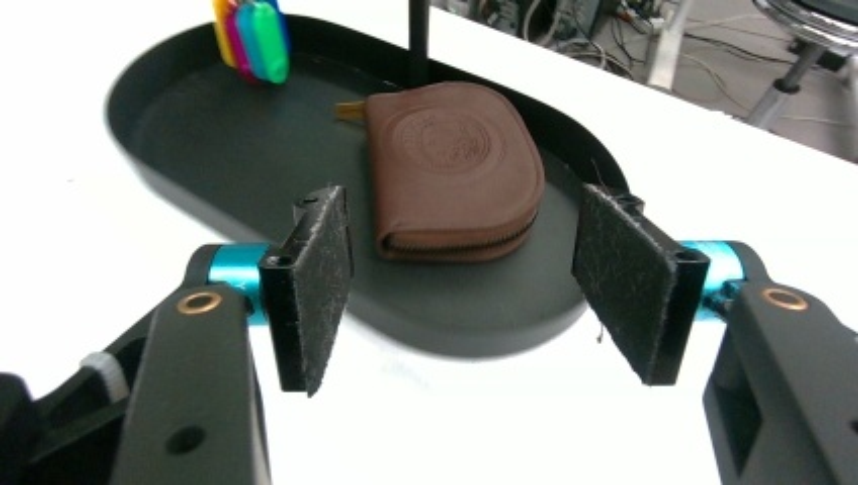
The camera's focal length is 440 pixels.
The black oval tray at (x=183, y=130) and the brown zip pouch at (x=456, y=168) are 17.6 centimetres apart.
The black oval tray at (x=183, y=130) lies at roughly 26.9 centimetres from the camera.
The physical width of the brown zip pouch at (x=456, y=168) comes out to 8.3 centimetres.
